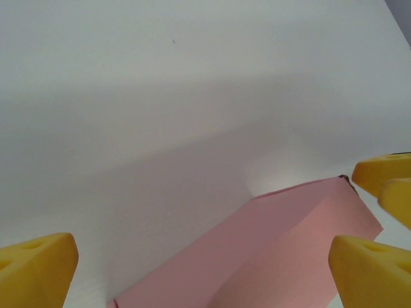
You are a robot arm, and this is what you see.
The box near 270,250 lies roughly 0.06 meters from the fingertips.
